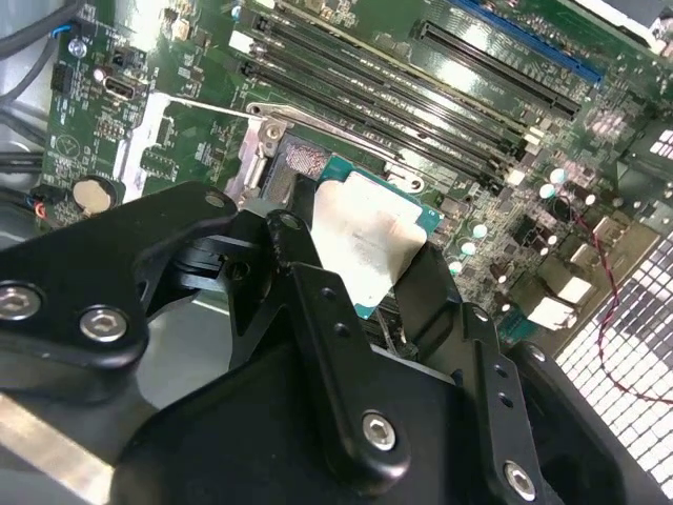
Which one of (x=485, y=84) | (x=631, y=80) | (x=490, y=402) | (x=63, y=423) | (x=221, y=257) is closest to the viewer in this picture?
(x=63, y=423)

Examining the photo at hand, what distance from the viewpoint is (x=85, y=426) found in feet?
0.185

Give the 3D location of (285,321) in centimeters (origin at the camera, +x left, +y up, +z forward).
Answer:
(1.0, -1.5, 8.8)

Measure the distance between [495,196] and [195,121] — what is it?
0.162 m

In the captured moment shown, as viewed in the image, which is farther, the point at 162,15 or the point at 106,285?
the point at 162,15

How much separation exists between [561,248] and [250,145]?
188 mm

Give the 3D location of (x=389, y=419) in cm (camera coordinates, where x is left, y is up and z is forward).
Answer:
(-0.9, -2.7, 6.5)

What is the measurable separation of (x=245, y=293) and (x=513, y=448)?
0.226 feet

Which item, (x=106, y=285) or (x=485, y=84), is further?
(x=485, y=84)

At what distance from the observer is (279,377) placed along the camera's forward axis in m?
0.072

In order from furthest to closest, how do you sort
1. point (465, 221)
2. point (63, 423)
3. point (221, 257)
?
point (465, 221), point (221, 257), point (63, 423)

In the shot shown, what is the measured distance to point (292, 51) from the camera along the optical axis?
19.6cm

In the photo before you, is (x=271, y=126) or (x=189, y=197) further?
(x=271, y=126)

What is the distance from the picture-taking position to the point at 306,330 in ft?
0.253

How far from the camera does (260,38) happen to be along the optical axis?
188 millimetres

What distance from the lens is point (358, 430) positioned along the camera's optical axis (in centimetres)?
6.1

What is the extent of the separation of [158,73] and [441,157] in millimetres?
150

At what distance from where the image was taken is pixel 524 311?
24.5cm

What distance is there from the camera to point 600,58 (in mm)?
169

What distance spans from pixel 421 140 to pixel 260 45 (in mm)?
92

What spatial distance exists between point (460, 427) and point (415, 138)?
0.546 ft

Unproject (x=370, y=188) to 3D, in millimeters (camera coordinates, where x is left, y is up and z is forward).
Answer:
(-12, 20, 137)

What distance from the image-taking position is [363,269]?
5.88 inches
